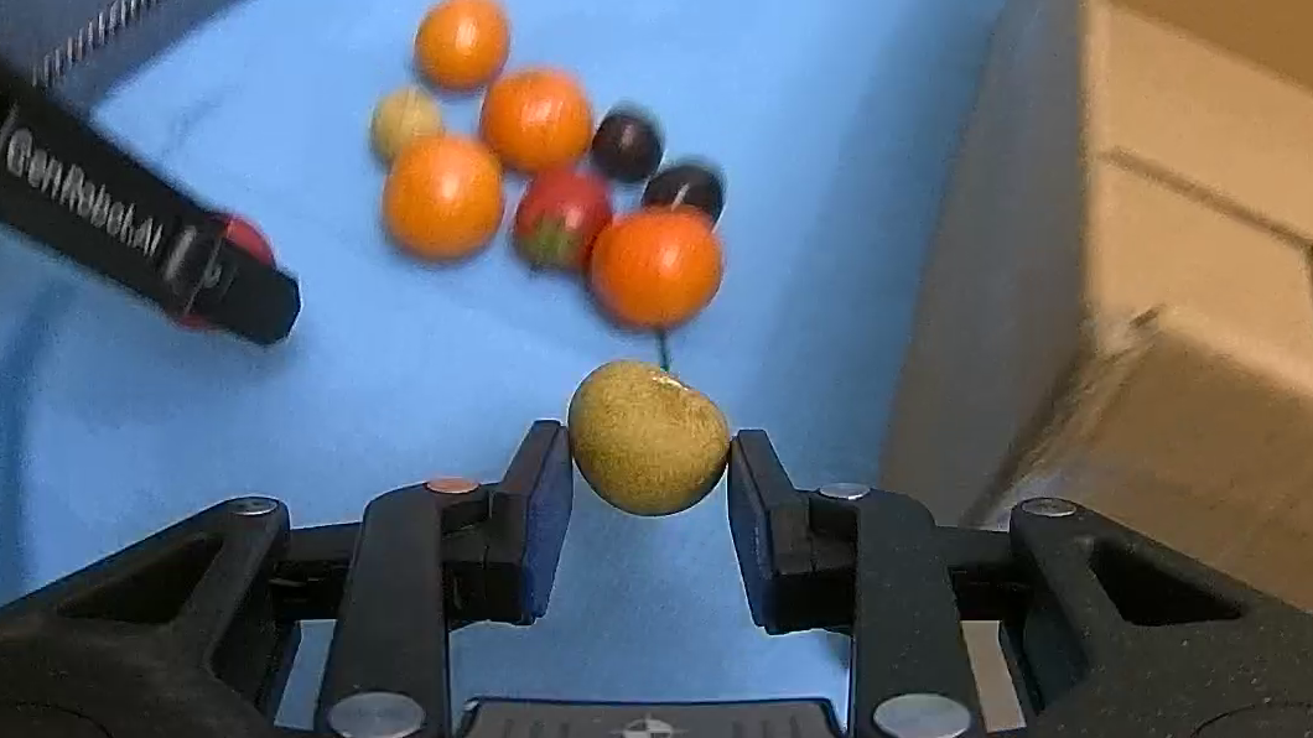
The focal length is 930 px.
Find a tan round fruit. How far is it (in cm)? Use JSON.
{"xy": [647, 438], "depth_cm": 14.0}
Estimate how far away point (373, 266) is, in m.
0.29
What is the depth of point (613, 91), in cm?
37.2
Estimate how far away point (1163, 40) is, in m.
0.39
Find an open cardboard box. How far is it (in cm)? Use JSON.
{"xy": [1280, 193], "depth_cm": 32.5}
